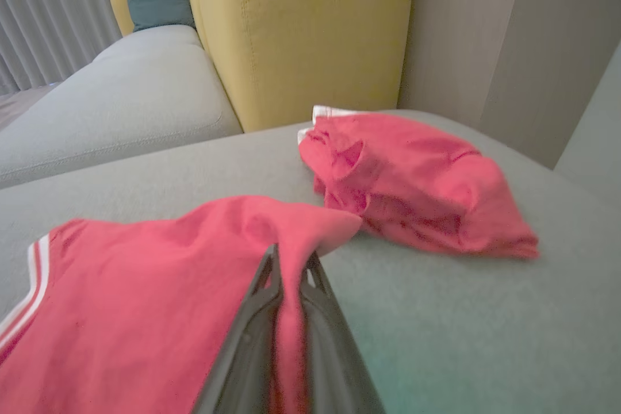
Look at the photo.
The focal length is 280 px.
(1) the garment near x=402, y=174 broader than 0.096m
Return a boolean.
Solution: true
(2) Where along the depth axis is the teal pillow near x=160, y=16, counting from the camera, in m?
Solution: 2.092m
